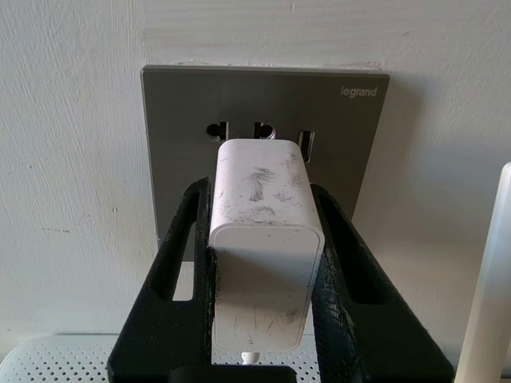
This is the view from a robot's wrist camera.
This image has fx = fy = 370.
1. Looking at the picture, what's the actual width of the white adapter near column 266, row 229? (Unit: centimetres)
It's about 2.8 cm across.
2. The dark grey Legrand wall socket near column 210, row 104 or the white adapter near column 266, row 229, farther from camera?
I think the dark grey Legrand wall socket.
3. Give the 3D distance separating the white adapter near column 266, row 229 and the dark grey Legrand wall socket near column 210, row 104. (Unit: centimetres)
~6.3 cm
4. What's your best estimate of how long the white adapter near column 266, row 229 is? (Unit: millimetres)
I make the white adapter near column 266, row 229 about 68 mm.
